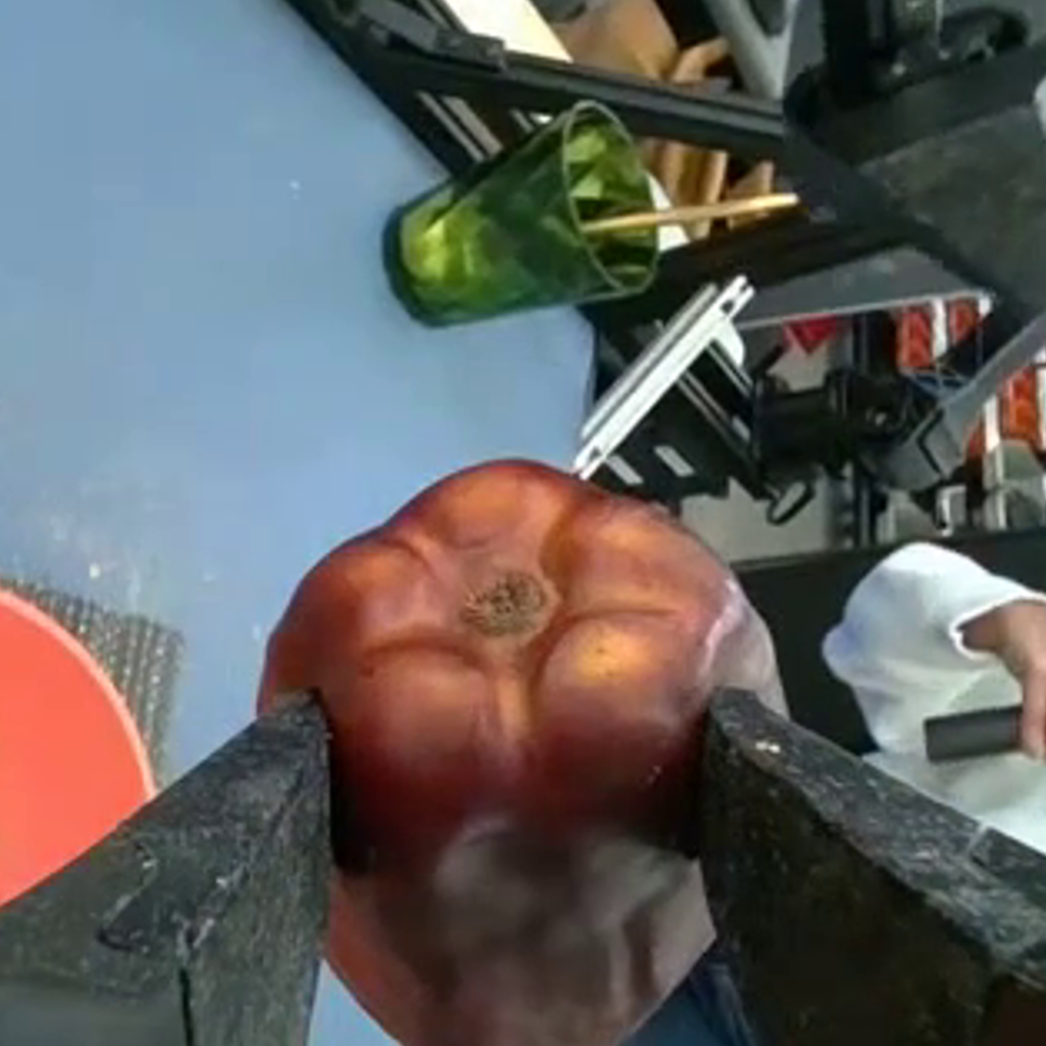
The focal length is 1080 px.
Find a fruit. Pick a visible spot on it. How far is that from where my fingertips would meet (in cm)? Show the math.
Where the fingertips would meet: at (519, 741), depth ≈ 11.0 cm
Fruit: at (511, 741), depth ≈ 9.3 cm
Forward = object depth - fingertip depth = 9.3 - 11.0 = -1.7 cm
Right of the fingertips ≈ -0.2 cm
Down from the fingertips ≈ -0.3 cm
Distance = √(forward² + right² + down²) = √((-1.7)² + (-0.2)² + (-0.3)²) = 1.7 cm
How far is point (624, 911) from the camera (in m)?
0.100
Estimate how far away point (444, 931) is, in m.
0.099
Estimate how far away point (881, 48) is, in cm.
24.5
